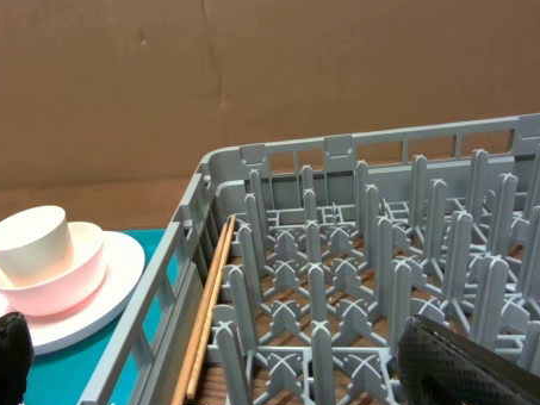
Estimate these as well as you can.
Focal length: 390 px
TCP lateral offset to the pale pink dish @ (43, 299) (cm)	left: 16
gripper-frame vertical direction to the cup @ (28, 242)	down
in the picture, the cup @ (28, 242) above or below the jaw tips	above
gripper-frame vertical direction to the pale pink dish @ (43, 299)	down
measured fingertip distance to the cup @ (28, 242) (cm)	31
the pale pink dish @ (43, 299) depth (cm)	37
